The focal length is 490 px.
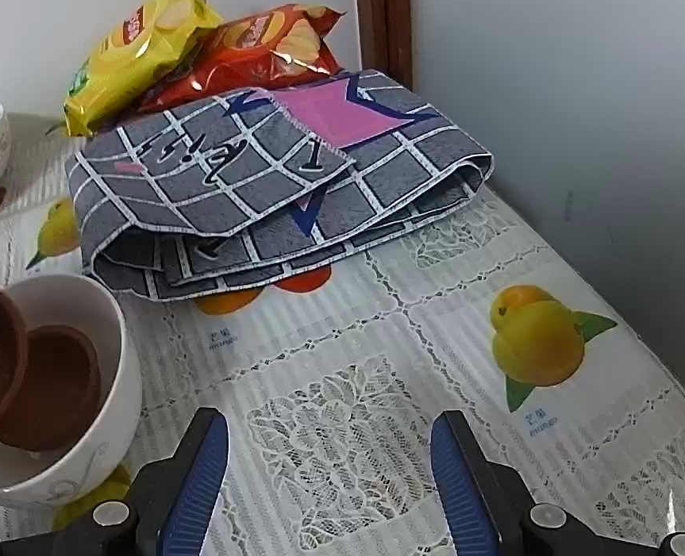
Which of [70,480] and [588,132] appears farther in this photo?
[588,132]

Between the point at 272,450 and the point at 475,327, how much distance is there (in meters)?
0.123

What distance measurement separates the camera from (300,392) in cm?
23.5

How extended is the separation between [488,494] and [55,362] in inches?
8.17

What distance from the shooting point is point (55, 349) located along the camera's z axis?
0.690 feet

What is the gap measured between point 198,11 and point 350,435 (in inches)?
14.13

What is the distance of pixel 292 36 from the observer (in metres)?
0.386

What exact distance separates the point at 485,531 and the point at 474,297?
0.204 m

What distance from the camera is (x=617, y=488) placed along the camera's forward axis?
0.605ft

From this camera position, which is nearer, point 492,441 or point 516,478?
point 516,478

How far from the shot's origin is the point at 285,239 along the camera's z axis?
28.5cm

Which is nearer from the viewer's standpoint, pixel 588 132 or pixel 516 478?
pixel 516 478

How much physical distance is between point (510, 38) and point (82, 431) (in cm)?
46.1

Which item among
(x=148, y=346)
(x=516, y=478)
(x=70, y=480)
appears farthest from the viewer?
(x=148, y=346)

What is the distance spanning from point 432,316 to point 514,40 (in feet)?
1.002

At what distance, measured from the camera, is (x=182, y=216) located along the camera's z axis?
0.905ft

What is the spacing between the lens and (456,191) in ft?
0.961

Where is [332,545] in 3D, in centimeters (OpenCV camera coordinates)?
(-0.3, 11.1, 18.2)

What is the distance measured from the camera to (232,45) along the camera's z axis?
0.406m

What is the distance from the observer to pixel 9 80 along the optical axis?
1.407ft

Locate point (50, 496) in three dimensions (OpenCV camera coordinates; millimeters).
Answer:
(-118, 88, 158)

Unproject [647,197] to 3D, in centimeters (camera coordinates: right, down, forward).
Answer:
(24.3, -6.6, 33.4)

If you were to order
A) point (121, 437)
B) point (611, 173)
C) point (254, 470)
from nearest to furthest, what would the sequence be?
1. point (121, 437)
2. point (254, 470)
3. point (611, 173)
